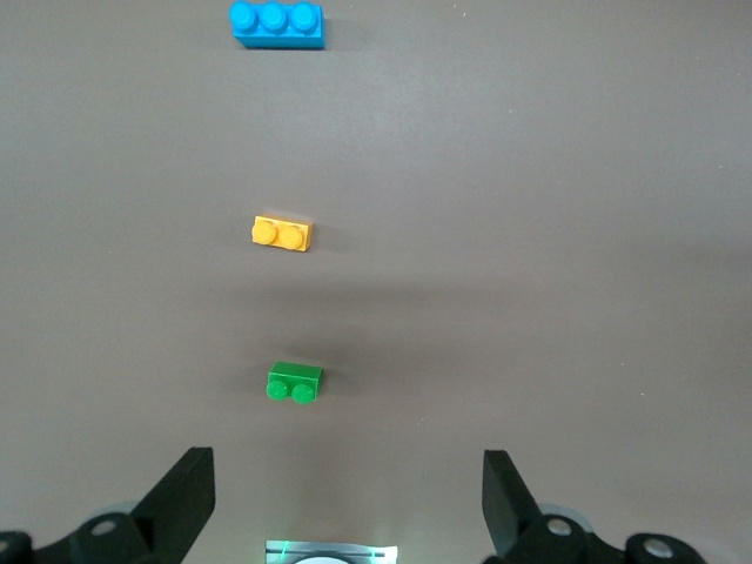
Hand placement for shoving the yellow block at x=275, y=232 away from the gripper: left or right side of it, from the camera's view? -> right
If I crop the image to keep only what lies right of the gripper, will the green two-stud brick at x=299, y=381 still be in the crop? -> no
